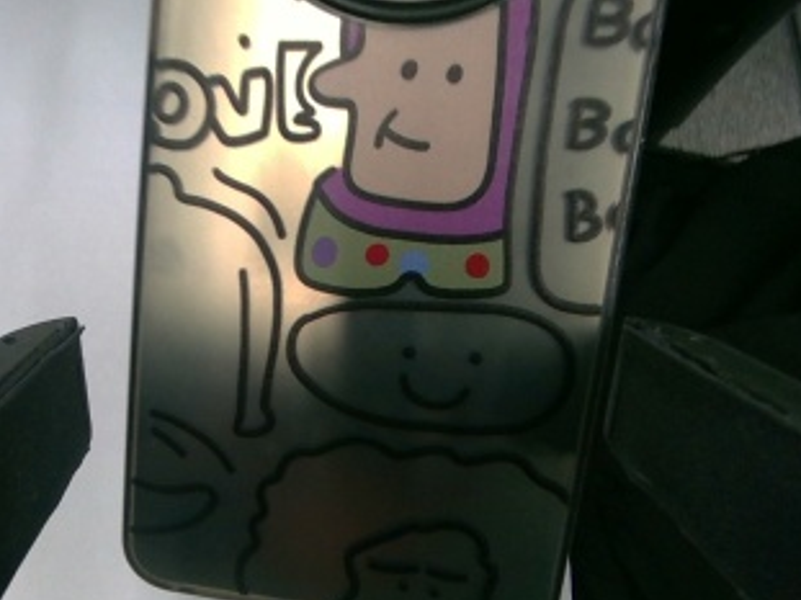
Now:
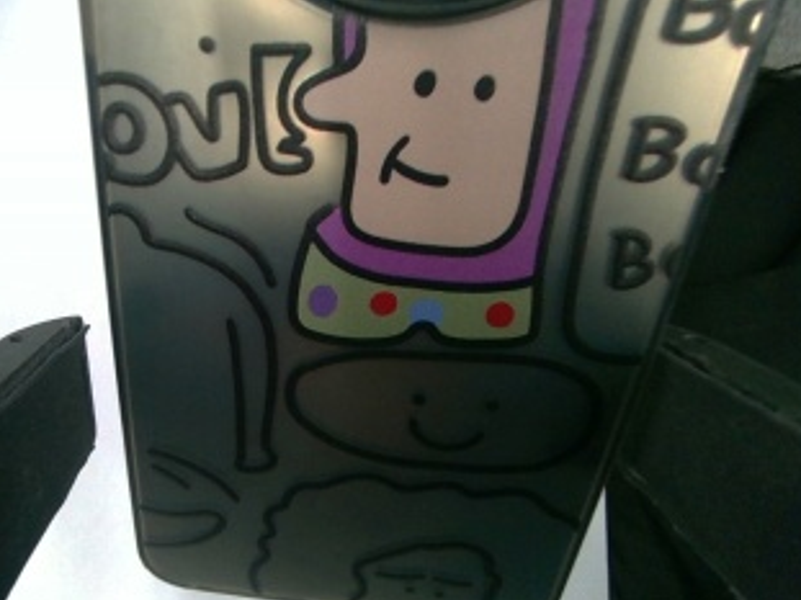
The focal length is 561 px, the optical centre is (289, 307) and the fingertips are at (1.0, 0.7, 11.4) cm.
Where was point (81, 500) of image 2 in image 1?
[75, 498]
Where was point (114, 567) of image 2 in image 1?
[105, 569]
